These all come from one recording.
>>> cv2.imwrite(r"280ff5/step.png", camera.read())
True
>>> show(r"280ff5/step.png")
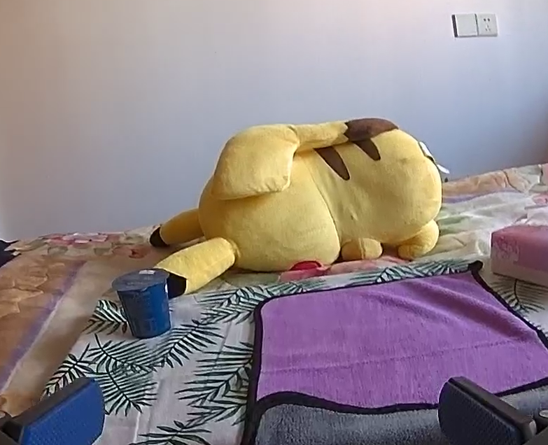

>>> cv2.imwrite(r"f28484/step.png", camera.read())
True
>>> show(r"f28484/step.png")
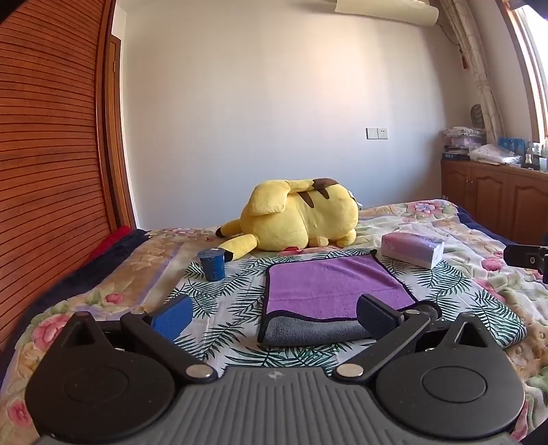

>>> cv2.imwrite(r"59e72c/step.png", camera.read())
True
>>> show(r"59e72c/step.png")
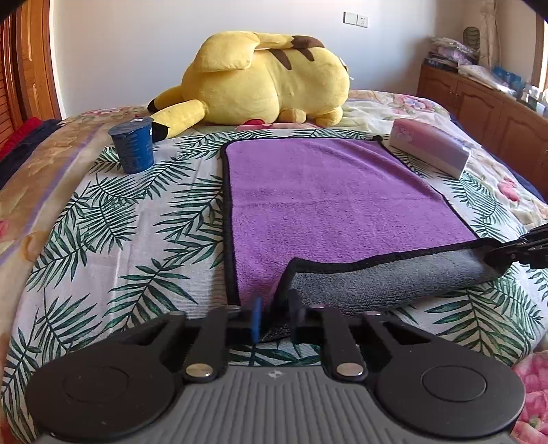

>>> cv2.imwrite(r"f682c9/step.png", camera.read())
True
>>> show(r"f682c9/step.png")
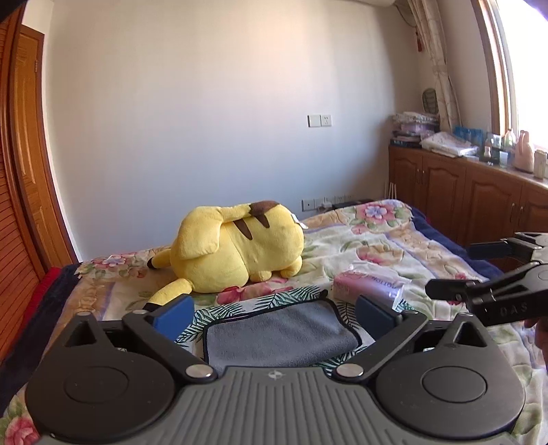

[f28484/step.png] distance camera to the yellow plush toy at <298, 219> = 78.8 cm
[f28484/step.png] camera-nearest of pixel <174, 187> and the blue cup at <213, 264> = the blue cup at <213, 264>
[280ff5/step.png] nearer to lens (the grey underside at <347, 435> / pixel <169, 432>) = the grey underside at <347, 435>
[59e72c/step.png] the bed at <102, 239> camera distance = 21.3 cm
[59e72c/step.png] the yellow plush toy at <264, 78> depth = 45.7 cm
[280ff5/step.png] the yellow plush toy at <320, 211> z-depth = 78.1 cm
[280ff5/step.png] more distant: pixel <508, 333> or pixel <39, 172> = pixel <39, 172>
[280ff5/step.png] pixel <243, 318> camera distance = 60.8 cm
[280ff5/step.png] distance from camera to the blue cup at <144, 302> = 57.1 cm
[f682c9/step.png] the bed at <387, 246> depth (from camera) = 82.3 cm
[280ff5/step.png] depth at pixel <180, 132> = 178.5 cm
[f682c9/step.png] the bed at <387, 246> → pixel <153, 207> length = 142.3 cm
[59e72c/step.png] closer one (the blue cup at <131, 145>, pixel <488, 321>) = pixel <488, 321>
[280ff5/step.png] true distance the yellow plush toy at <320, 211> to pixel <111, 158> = 123.5 cm
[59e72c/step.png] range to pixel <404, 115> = 71.9 cm
